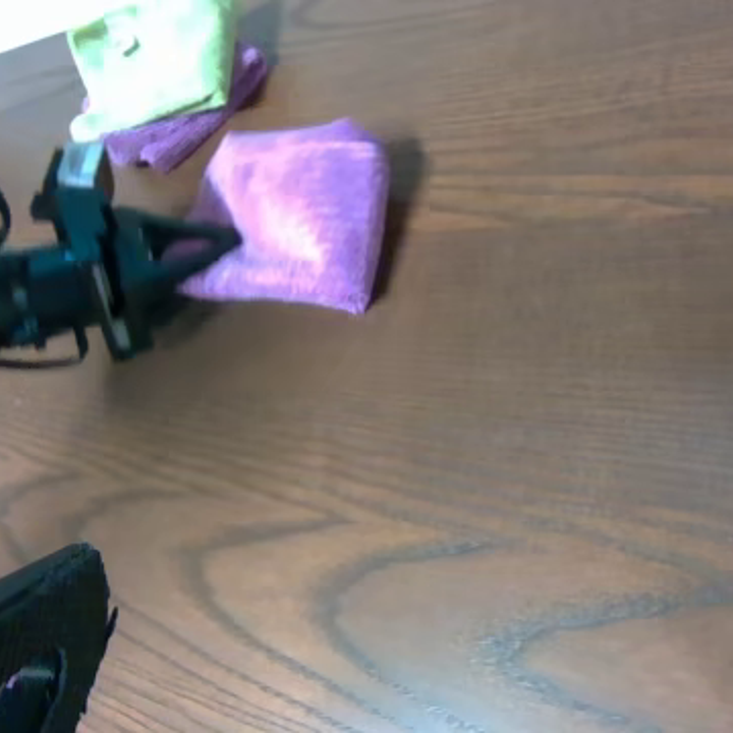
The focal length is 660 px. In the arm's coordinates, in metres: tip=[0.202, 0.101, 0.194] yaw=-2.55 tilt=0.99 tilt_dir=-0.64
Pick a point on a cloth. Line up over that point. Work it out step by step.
Cloth: pixel (296, 182)
Spot straight below the gripper: (659, 670)
Gap right in the image ≈ -0.158 m
Gap up in the image ≈ 0.262 m
Image right, in the arm's axes = (cos(yaw), sin(yaw)) = (cos(-2.55), sin(-2.55)) = (-0.830, -0.558)
Image up, in the arm's axes = (-sin(yaw), cos(yaw)) = (0.558, -0.830)
Move = gap right × image right + gap up × image up = -0.158 × (-0.830, -0.558) + 0.262 × (0.558, -0.830) = (0.277, -0.129) m
Goal = tip + move = (0.202, 0.101) + (0.277, -0.129) = (0.479, -0.028) m
Length of the move = √(0.277² + (-0.129)²) = 0.306 m
Lined up before the move (within 0.02 m)? 0.306 ≥ 0.02, so no
